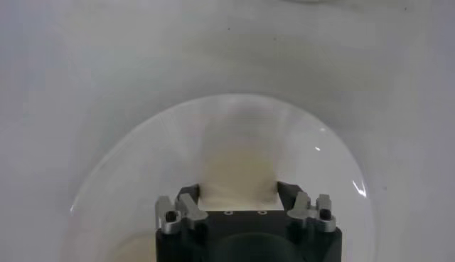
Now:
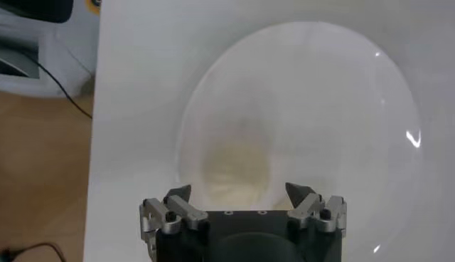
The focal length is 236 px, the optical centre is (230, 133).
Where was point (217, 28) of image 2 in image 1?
[126, 98]
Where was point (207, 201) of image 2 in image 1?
out of view
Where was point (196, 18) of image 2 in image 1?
[98, 86]
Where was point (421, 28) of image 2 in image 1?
[370, 90]
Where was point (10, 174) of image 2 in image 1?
out of view
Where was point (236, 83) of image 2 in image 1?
[148, 164]
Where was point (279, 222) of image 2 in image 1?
on the gripper
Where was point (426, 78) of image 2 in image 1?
[378, 144]
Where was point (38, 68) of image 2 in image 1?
out of view
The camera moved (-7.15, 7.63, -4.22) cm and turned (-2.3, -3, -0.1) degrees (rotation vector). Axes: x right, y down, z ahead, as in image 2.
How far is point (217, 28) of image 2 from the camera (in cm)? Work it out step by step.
In image 1: (126, 98)
Lens distortion: small
Without the rotation = (126, 98) rotated by (2.3, 3, 0.1) degrees = (140, 89)
Disparity in x = 140 - 217 = -77 px
Pixels from centre = 140 - 230 = -90 px
Depth = (focal length * move right - pixels from centre * move ahead) / disparity = (236 * (-7.15) - (-90) * (-4.22)) / (-77) = (-1687.4 - 379.8) / (-77) = -2067.2 / (-77) = 26.8 cm
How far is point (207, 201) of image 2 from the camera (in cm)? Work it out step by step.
In image 1: out of view, so can't triangulate
Estimated depth ~ 27.3 cm
